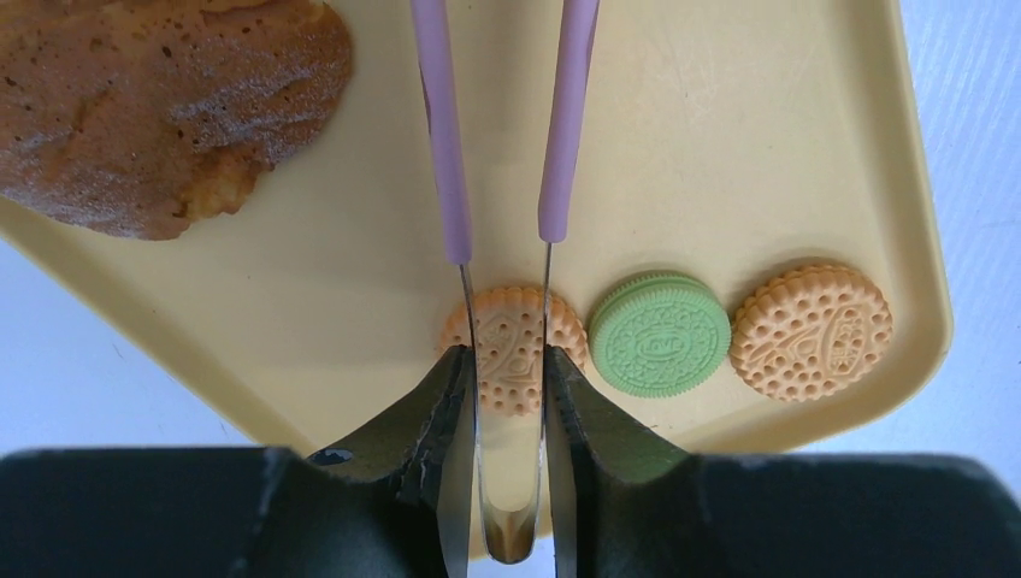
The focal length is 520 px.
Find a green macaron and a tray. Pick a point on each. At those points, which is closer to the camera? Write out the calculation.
Green macaron: pixel (660, 334), depth ≈ 16.4 cm
Tray: pixel (747, 145), depth ≈ 14.0 cm
Depths: 14.0 < 16.4
Answer: tray
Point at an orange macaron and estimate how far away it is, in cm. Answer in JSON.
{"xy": [508, 337], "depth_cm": 16.2}
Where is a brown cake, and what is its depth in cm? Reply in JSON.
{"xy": [157, 108], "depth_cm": 11.7}
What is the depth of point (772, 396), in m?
0.17
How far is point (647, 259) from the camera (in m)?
0.16
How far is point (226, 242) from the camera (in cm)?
15.6
